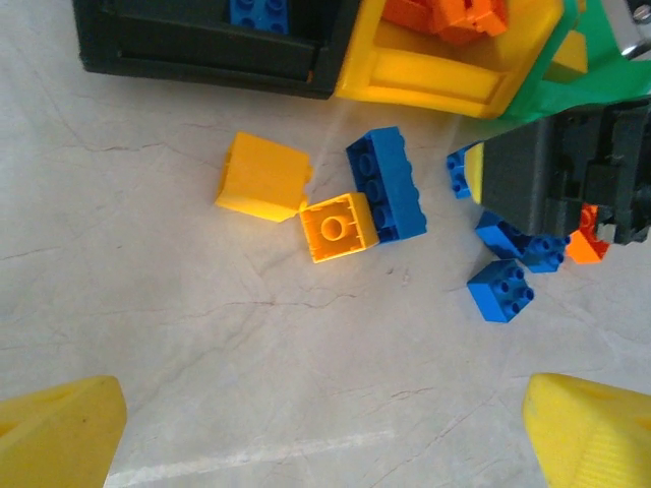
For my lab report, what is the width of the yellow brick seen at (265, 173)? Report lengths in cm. 4.0
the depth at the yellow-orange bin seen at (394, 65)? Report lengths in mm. 216
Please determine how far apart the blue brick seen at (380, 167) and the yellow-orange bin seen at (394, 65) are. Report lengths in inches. 2.2
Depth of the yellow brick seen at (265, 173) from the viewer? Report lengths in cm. 19.5
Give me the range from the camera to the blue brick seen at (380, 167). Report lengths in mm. 221
